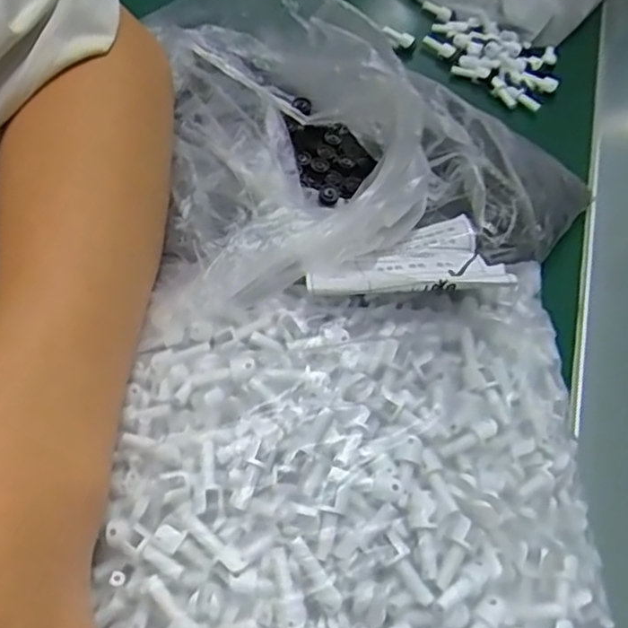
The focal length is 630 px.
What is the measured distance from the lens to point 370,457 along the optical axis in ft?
0.695

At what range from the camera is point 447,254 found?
266 millimetres

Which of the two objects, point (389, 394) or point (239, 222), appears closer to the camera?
point (389, 394)

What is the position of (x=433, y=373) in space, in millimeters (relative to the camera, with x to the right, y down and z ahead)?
(44, 22, 240)

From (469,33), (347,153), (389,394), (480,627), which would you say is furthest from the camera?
(469,33)

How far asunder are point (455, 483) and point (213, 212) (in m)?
0.148

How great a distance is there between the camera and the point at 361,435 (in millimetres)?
218

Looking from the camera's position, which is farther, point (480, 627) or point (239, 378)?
point (239, 378)

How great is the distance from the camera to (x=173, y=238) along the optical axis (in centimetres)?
27.1

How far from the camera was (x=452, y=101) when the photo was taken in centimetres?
35.3

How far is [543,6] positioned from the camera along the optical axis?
46.9 cm

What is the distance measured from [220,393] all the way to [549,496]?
0.123 m

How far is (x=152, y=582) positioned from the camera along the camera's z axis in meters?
0.195

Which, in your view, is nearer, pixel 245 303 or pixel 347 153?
pixel 245 303

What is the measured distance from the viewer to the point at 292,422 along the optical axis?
217 millimetres

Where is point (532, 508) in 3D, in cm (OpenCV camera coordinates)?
(7.5, 6.7, 22.8)

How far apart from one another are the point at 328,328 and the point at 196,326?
0.172 feet

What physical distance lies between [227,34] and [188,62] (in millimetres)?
26

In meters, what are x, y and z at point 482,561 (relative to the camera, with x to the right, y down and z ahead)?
(0.053, 0.079, 0.210)

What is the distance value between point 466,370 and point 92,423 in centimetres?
13.8

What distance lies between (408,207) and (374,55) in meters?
0.077

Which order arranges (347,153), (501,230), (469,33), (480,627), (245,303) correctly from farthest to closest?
(469,33) → (347,153) → (501,230) → (245,303) → (480,627)

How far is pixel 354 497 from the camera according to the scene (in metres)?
0.209
